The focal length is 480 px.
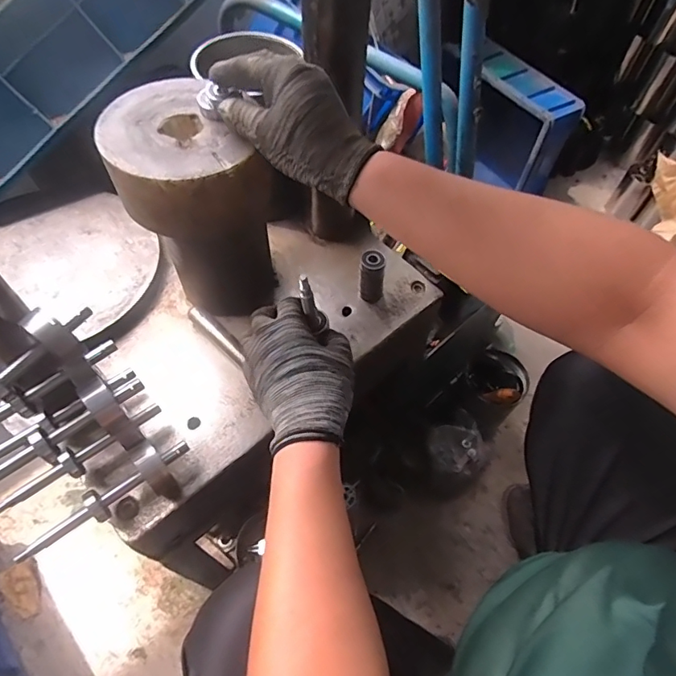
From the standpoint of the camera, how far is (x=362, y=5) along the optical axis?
0.450 m

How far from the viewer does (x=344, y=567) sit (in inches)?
14.33

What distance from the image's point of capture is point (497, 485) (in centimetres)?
94.2

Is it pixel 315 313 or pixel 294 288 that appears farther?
pixel 294 288

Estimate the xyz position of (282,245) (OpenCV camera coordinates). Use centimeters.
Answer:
(-7.6, -12.6, 66.0)

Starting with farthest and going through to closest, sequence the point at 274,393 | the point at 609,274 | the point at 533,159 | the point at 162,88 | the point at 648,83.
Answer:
the point at 648,83 > the point at 533,159 > the point at 162,88 > the point at 274,393 > the point at 609,274

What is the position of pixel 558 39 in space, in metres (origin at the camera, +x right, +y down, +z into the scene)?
(0.615, -0.829, 1.332)

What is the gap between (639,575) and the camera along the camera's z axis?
350 mm

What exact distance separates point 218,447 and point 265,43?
19.18 inches

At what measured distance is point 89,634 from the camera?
0.782 m

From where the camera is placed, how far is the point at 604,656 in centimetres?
31.1

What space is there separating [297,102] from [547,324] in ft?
0.874

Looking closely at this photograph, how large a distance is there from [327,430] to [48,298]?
1.268 ft

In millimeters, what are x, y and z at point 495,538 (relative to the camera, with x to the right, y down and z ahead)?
(297, 380, 879)

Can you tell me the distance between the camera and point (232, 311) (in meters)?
0.592

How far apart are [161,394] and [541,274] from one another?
0.415m

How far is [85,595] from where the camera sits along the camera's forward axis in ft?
2.656

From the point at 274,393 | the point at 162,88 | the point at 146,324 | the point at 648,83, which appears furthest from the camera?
the point at 648,83

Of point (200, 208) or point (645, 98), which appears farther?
point (645, 98)

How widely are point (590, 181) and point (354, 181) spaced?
1369mm

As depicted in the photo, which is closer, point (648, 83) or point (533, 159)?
point (533, 159)

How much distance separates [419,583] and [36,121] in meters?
0.890

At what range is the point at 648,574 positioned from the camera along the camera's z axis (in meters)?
0.347
